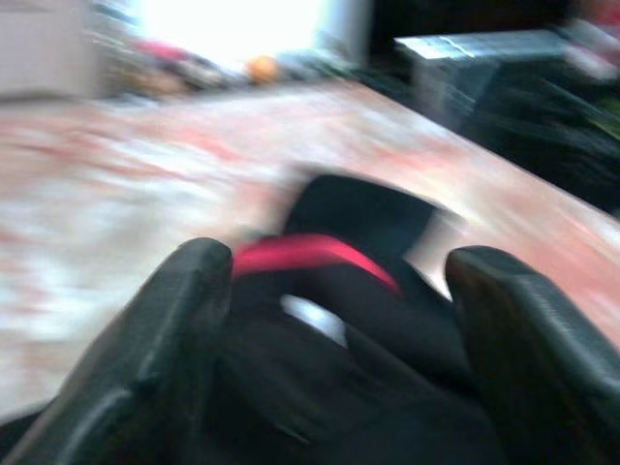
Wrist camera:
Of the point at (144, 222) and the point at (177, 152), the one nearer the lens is the point at (144, 222).
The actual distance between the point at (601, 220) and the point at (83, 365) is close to 0.46 m.
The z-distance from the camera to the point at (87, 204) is 0.42 m.
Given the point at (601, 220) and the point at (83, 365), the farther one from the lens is the point at (601, 220).
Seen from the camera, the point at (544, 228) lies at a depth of 0.38 m.
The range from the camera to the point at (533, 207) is 0.41 m.
